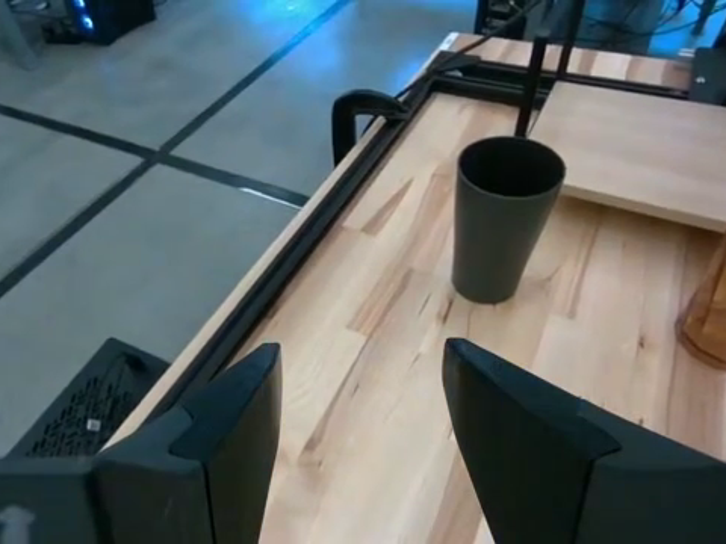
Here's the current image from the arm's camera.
What's the black cup's width? In centimetres, please.
Answer:
6.7 cm
I'm curious how long the black cup is. In centimetres, please.
Answer:
14.1 cm
What distance separates the black cup from the camera? In centimetres, please.
Answer:
40.2 cm
